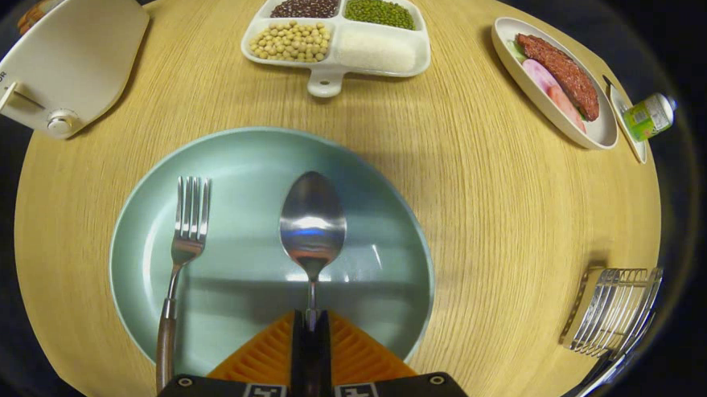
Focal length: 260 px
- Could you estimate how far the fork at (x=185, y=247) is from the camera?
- 5.6 in
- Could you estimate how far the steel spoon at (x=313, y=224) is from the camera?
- 5.8 in
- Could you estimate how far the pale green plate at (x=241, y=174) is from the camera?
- 6.1 in
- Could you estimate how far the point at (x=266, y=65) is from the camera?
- 7.3 in
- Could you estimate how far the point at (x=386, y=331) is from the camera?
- 5.5 in
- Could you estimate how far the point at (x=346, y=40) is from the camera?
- 7.1 in
